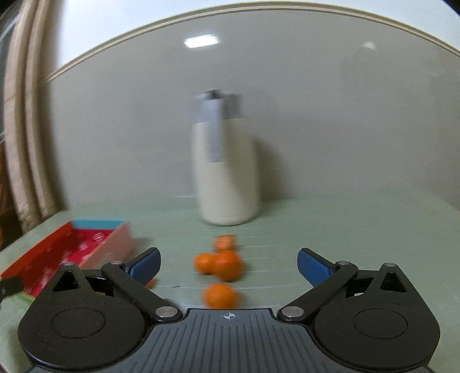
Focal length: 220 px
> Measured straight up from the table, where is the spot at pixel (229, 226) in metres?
approx. 0.000 m
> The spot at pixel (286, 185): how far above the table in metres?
approx. 0.032 m
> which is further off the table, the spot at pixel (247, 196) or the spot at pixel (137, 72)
the spot at pixel (137, 72)
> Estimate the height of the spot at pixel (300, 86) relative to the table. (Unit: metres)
approx. 0.285 m
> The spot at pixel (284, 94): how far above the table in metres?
approx. 0.267 m
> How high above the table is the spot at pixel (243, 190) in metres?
approx. 0.071 m
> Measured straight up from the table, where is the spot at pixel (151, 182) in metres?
approx. 0.069 m
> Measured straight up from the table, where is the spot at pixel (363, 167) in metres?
approx. 0.070 m
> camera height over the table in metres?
approx. 0.199 m
